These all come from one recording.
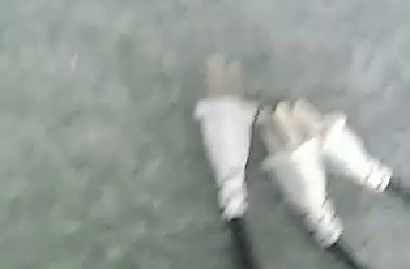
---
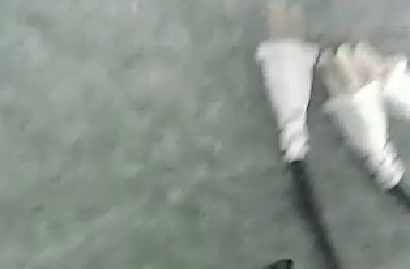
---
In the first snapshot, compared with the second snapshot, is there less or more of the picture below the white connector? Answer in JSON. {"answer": "less"}
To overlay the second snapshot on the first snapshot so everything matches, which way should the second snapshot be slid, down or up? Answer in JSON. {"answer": "down"}
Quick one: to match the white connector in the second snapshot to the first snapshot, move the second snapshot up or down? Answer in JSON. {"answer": "down"}
